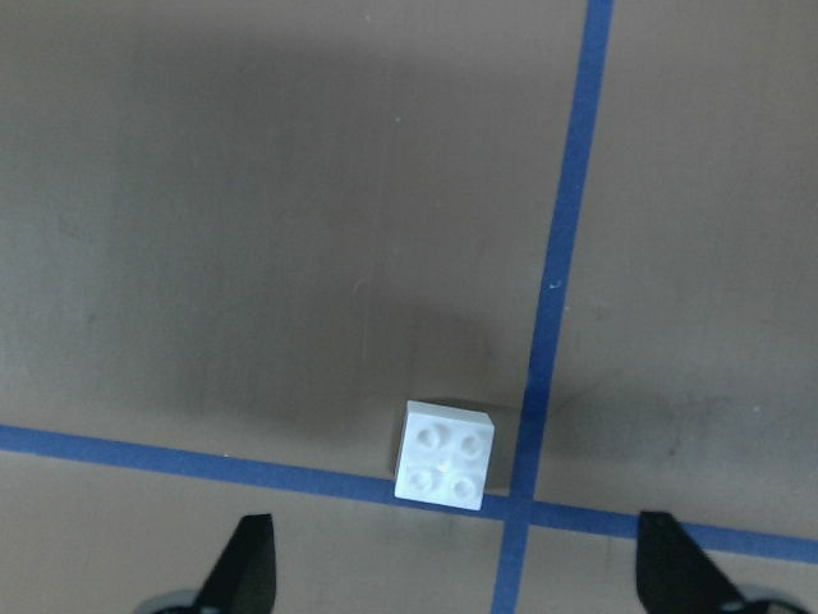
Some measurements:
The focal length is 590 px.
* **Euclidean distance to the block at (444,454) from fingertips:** 5.6 cm
